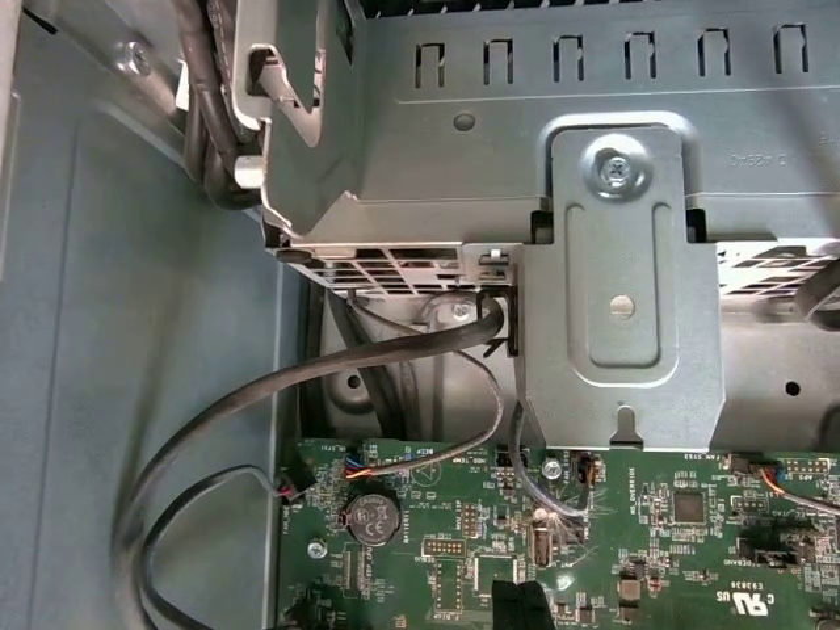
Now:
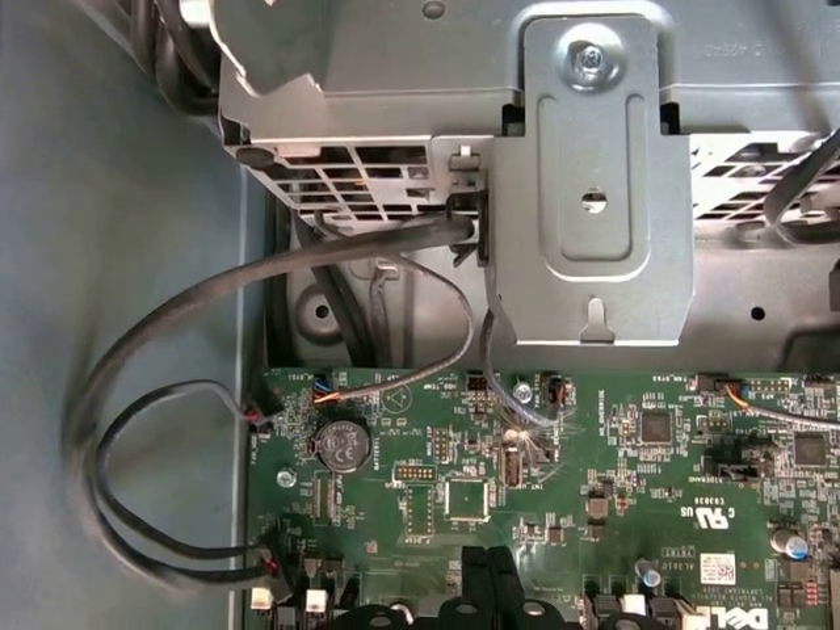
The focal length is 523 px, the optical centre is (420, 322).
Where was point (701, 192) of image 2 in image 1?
[730, 277]
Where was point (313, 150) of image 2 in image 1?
[348, 252]
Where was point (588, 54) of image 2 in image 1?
[614, 163]
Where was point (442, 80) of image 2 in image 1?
[474, 191]
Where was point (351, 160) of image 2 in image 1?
[384, 257]
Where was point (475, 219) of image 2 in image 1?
[505, 312]
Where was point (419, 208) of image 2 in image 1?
[449, 286]
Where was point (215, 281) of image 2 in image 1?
[257, 385]
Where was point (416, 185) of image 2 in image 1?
[447, 272]
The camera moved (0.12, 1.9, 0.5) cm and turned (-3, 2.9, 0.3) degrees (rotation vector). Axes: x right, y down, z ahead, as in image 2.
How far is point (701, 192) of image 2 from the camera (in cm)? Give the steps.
In image 1: (730, 277)
Lens distortion: small
Corrected for the turn = (730, 277) rotated by (3, -2.9, -0.3) degrees = (697, 249)
Parallax in y = 249 - 192 = 57 px
Pixels from centre = 249 - 322 = -73 px
Depth = (focal length × move down - pixels from centre × move ahead) / parallax = (523 × 1.9 - (-73) × 0.5) / 57 = (993.7 - (-36.5)) / 57 = 1030.2 / 57 = 18.1 cm
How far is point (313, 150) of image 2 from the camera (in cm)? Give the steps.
In image 1: (348, 252)
Lens distortion: small
Corrected for the turn = (348, 252) rotated by (3, -2.9, -0.3) degrees = (320, 224)
Parallax in y = 224 - 150 = 74 px
Pixels from centre = 224 - 322 = -98 px
Depth = (focal length × move down - pixels from centre × move ahead) / parallax = (523 × 1.9 - (-98) × 0.5) / 74 = (993.7 - (-49)) / 74 = 1042.7 / 74 = 14.1 cm
